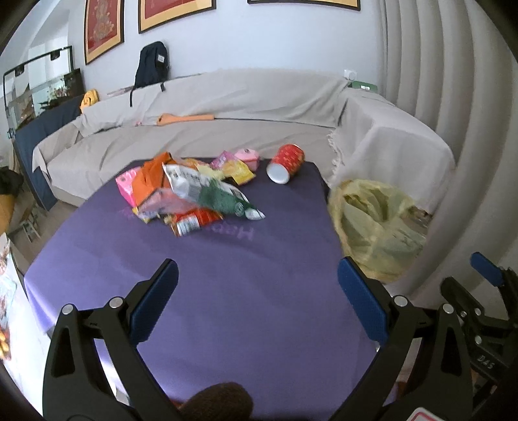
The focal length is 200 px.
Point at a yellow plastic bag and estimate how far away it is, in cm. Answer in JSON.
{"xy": [376, 223], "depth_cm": 31.9}
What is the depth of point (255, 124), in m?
0.887
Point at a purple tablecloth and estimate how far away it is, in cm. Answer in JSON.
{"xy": [227, 291], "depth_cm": 22.5}
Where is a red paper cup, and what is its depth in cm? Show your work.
Location: (287, 159)
Edges: (274, 156), (296, 171)
Size in the image = √((296 - 274)² + (171 - 156)²) = 27 px
Actual size ≈ 5.9 cm
Depth = focal length × actual size / size in the image = 200 × 5.9 / 27 = 43.7 cm
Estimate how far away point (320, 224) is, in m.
0.320
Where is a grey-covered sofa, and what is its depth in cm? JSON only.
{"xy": [246, 110], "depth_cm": 100.2}
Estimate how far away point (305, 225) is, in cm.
31.9
